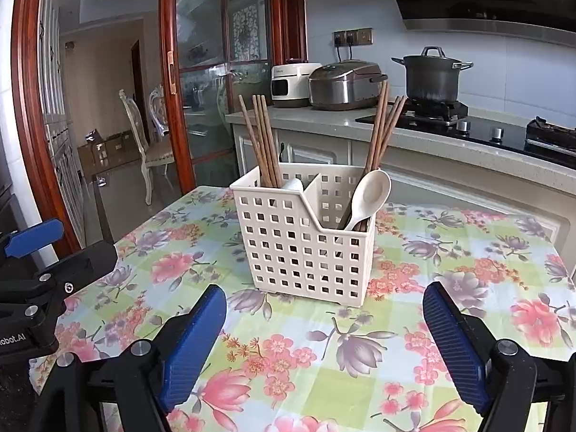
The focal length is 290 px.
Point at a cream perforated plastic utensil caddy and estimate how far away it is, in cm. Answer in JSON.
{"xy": [307, 248], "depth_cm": 31.1}
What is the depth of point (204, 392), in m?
0.23
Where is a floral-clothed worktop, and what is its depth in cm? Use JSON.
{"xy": [387, 390], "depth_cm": 23.5}
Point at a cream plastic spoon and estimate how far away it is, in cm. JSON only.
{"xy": [369, 196], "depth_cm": 30.7}
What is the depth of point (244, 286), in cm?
37.8
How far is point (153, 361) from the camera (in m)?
0.07
